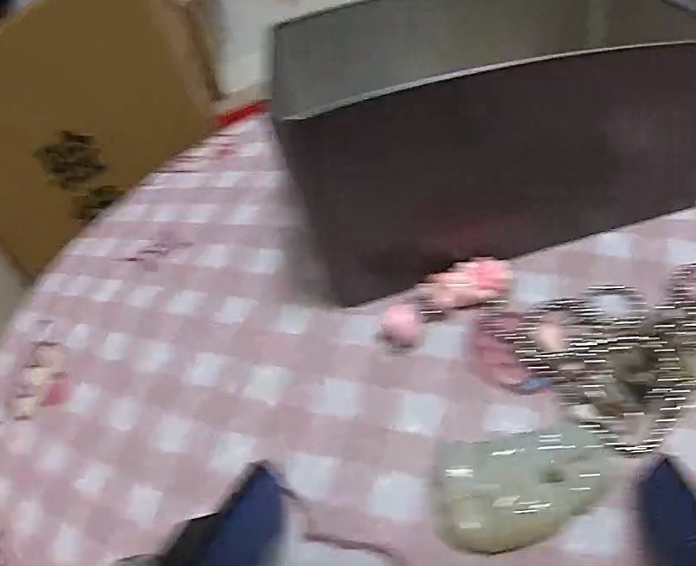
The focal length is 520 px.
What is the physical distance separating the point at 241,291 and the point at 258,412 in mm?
52

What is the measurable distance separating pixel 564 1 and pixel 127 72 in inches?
28.52

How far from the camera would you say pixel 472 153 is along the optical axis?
0.437ft

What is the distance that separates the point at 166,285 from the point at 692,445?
189mm

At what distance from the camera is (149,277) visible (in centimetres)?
20.6

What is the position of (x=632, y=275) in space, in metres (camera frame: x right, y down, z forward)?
(0.089, -0.004, 0.145)

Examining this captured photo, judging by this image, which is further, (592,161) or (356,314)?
(356,314)

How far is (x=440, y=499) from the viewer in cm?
11.5

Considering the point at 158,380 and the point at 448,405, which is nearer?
the point at 448,405

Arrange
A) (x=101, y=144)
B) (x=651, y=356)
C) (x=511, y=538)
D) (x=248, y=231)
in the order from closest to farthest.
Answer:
(x=511, y=538) < (x=651, y=356) < (x=248, y=231) < (x=101, y=144)

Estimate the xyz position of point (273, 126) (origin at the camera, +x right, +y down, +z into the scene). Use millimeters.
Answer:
(-19, -38, 123)

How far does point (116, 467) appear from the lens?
14.7 cm

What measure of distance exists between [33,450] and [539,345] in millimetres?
181

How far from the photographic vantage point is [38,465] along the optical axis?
0.15 m

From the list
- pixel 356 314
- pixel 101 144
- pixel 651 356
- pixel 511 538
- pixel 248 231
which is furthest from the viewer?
pixel 101 144

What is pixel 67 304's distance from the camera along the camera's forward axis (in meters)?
0.21

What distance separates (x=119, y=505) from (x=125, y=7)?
74.9 centimetres

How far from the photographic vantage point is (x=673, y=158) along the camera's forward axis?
142 mm

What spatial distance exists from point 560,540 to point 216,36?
1536 millimetres

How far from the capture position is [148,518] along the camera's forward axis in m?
0.13

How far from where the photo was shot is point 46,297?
0.22m

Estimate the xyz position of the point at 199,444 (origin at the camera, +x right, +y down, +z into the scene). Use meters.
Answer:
(-0.046, 0.046, 0.145)

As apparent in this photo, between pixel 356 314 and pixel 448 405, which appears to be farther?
pixel 356 314
